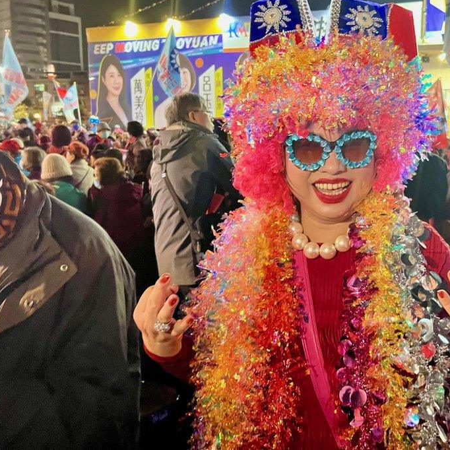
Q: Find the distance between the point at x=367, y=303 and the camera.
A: 1.82 m
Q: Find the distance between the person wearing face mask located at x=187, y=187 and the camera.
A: 3.01 m
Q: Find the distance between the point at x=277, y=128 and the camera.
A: 1.87 m
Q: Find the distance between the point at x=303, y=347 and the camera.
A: 1.86 m
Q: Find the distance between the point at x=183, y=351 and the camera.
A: 1.89 m
